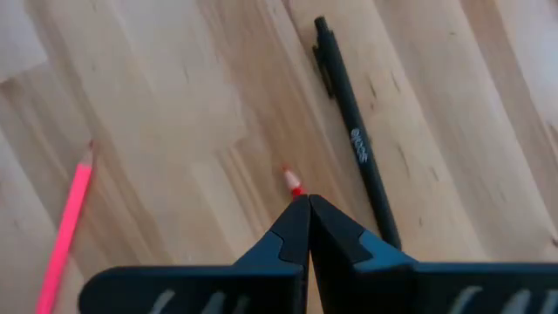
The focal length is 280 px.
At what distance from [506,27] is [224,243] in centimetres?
20.4

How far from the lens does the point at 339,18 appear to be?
15.8cm

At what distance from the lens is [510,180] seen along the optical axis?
0.541ft

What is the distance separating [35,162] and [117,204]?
0.173ft

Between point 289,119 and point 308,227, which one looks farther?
point 289,119

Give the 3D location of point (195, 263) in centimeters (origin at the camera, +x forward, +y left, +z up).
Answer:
(16.7, 5.3, -6.3)

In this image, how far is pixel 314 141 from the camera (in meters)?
0.162

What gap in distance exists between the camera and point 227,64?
15.9 centimetres

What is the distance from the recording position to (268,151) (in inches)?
6.40

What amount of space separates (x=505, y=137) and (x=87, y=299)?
202 mm

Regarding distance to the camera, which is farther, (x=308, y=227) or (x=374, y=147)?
(x=374, y=147)

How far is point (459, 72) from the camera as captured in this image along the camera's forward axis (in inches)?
6.31

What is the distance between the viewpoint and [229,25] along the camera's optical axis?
6.19 inches

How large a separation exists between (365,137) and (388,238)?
0.060 m

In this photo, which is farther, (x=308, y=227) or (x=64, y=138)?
(x=64, y=138)

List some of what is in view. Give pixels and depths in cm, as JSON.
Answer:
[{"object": "pink pencil", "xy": [67, 228], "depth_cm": 16.4}, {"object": "black pen", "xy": [354, 139], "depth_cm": 15.7}]

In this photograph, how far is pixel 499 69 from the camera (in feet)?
0.526

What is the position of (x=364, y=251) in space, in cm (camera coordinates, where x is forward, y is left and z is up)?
(6.3, -1.8, -2.1)
